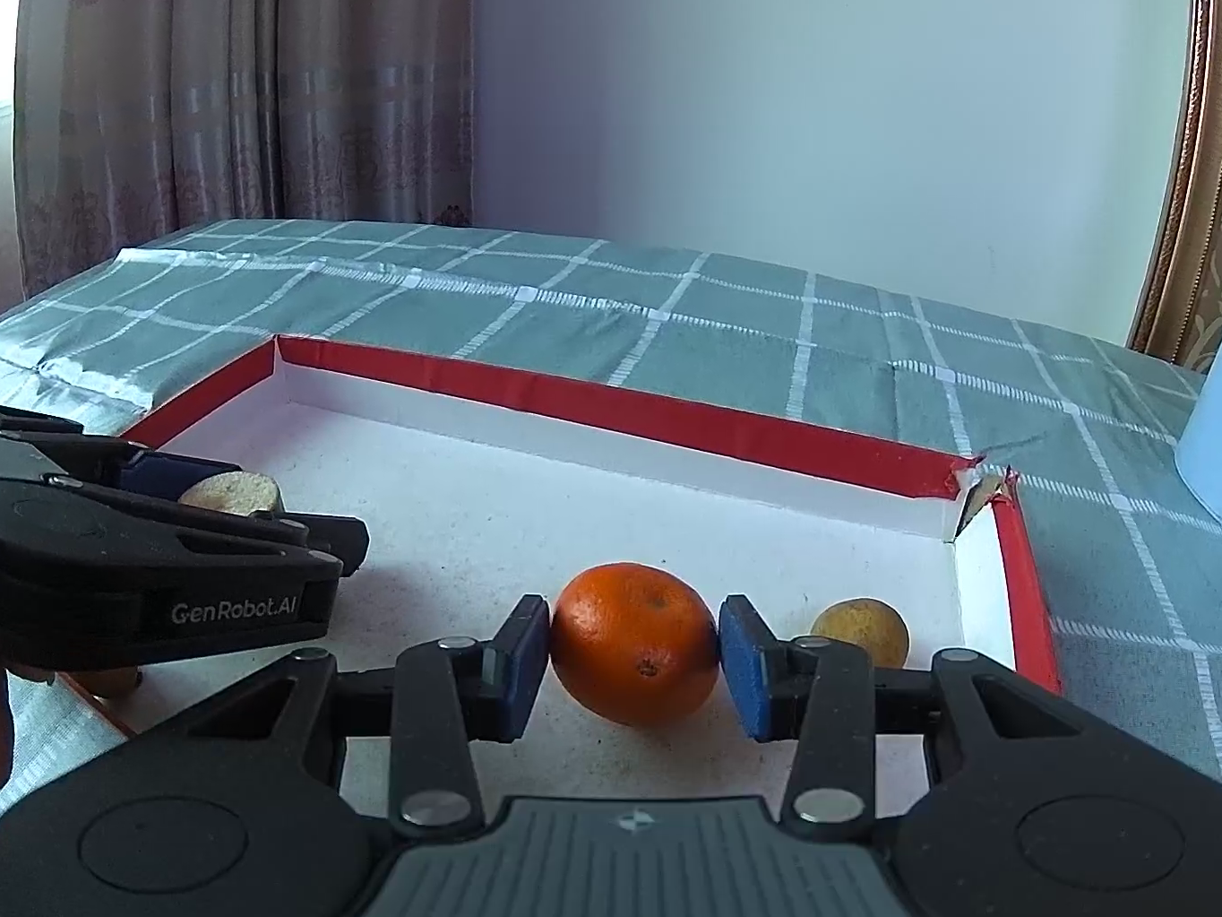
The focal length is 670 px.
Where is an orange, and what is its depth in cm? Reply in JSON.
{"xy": [634, 643], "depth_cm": 12.8}
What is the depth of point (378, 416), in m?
0.289
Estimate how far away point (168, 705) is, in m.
0.152
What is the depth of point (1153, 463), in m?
0.318
